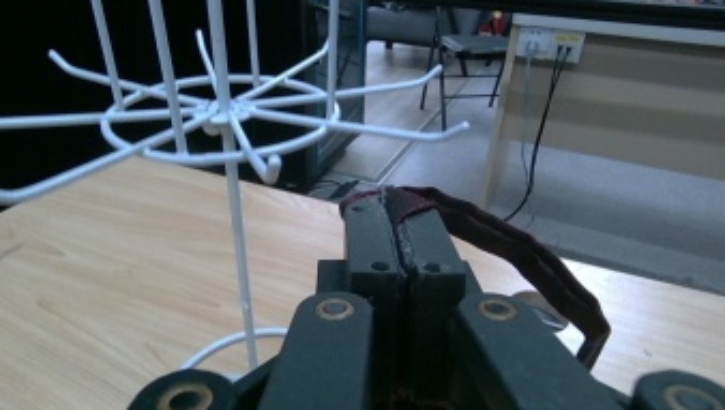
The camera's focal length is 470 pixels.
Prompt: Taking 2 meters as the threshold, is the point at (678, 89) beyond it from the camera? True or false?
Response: false

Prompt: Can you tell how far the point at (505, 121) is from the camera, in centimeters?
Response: around 156.2 centimeters

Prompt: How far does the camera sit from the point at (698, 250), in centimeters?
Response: around 176.1 centimeters

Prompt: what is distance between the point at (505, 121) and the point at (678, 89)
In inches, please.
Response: around 18.9 inches

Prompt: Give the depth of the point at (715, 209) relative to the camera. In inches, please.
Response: around 78.4 inches

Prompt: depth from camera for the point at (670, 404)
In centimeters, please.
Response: around 5.4 centimeters

